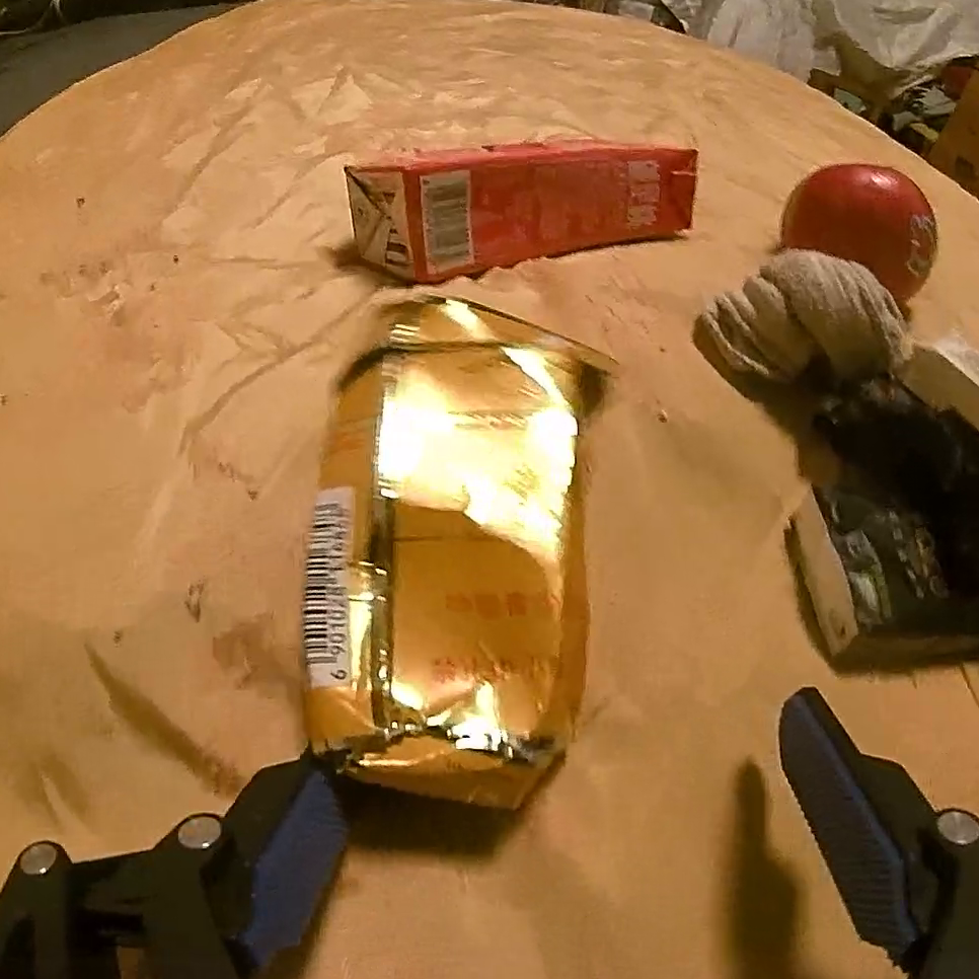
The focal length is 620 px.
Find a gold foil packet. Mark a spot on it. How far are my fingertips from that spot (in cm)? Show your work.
Where the fingertips would meet: at (580, 709), depth ~ 13.1 cm
Gold foil packet: at (455, 538), depth ~ 10.6 cm
Ahead = object depth - fingertip depth = 10.6 - 13.1 = -2.5 cm
Right of the fingertips ~ -2.1 cm
Down from the fingertips ~ -3.6 cm
Straight-line distance = sqrt(ahead**2 + right**2 + down**2) = sqrt((-2.5)**2 + (-2.1)**2 + (-3.6)**2) = 4.9 cm
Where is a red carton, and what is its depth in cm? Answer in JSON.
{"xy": [526, 204], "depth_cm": 18.2}
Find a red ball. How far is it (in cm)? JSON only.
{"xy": [860, 224], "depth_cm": 21.9}
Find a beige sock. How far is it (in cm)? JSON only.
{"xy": [810, 325], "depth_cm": 17.5}
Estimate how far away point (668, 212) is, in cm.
22.2
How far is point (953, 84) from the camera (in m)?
1.20
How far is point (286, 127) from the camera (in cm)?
26.7
